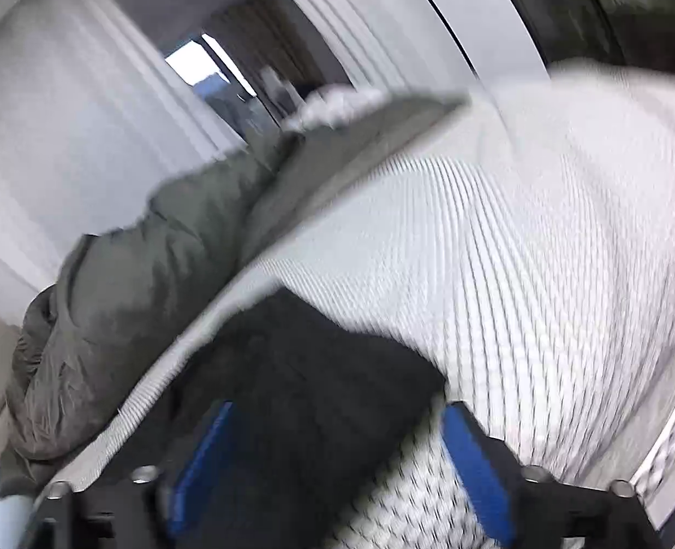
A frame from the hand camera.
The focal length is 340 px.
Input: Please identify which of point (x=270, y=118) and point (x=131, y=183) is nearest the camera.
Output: point (x=131, y=183)
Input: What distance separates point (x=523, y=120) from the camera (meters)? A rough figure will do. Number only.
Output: 0.4
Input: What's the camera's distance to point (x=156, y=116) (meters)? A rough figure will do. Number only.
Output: 1.6
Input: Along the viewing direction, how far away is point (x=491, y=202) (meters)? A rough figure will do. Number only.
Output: 0.3
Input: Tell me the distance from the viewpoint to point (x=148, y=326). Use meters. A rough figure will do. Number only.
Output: 0.5
